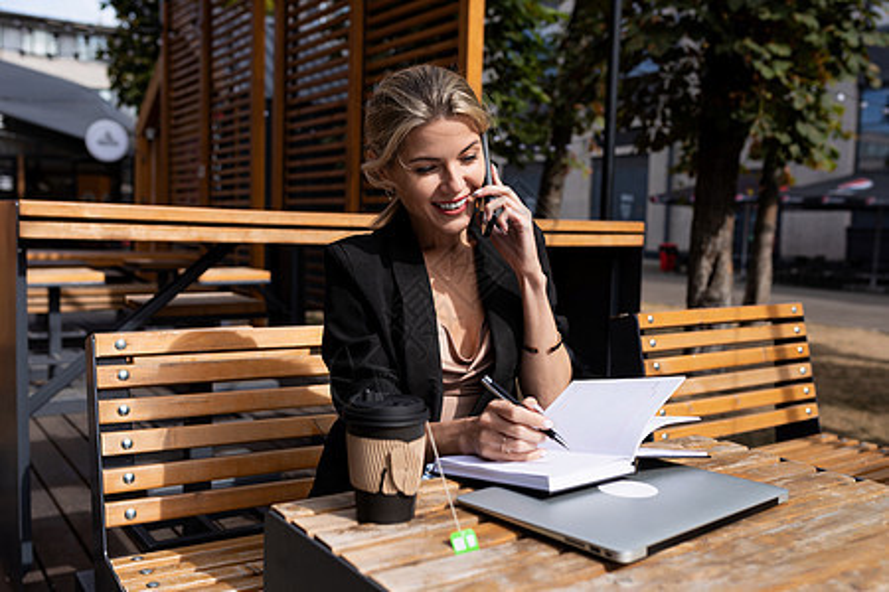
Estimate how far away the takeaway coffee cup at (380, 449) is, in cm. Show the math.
Edges: (385, 393), (380, 524)
Physical span ≈ 18.7 cm
Span in the image = √((385 - 380)² + (524 - 393)²) = 131 px
Focal length ≈ 820 px
Depth = focal length × physical span / span in the image = 820 × 18.7 / 131 = 117.1 cm
